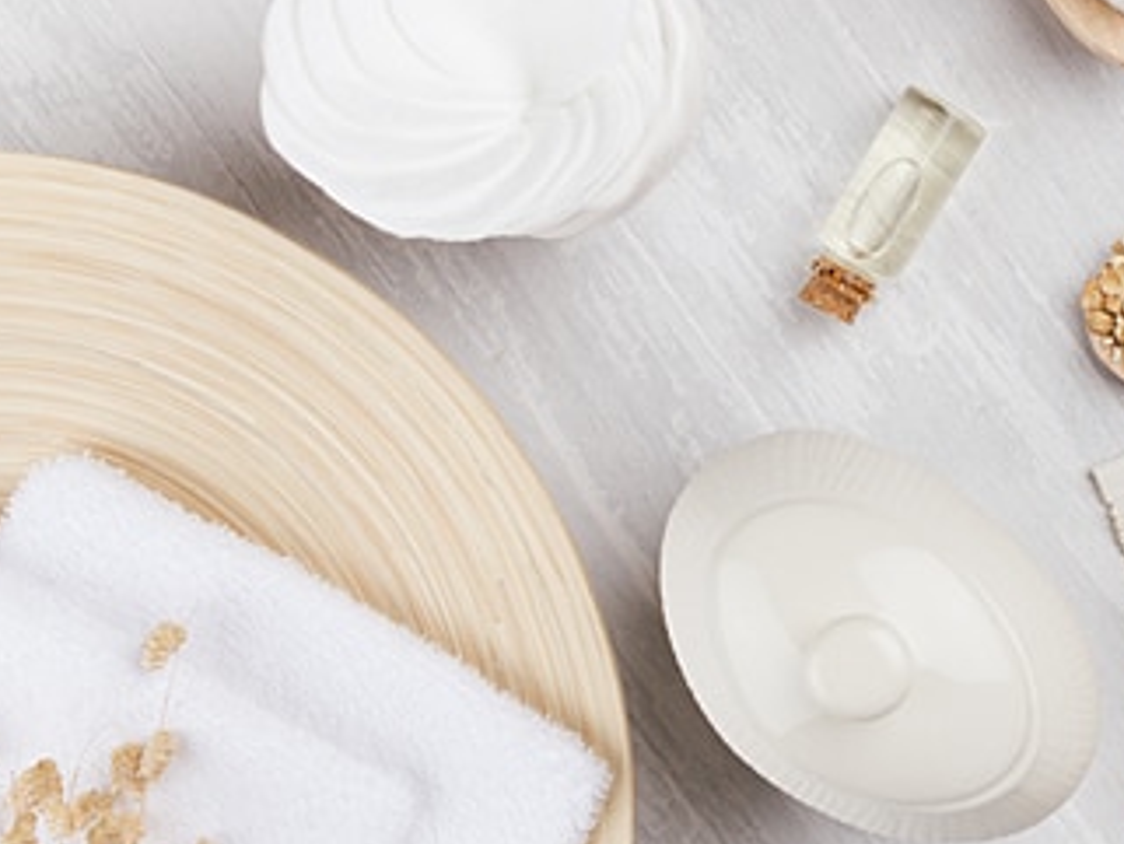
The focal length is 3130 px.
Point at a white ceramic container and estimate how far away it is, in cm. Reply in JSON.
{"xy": [877, 639], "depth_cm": 64.0}
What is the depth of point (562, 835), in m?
0.65
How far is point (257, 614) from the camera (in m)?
0.65
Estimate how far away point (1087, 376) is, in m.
0.72
